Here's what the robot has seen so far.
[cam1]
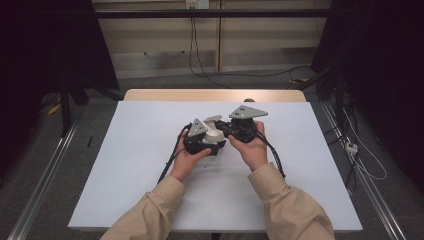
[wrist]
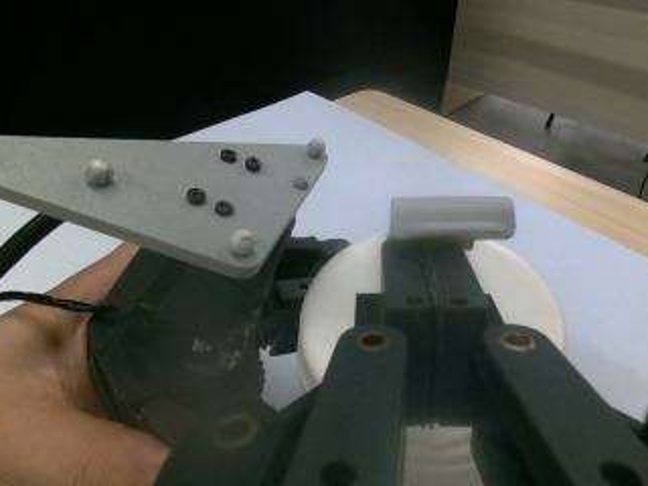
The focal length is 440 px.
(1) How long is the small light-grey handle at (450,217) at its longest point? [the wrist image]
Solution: 2.8cm
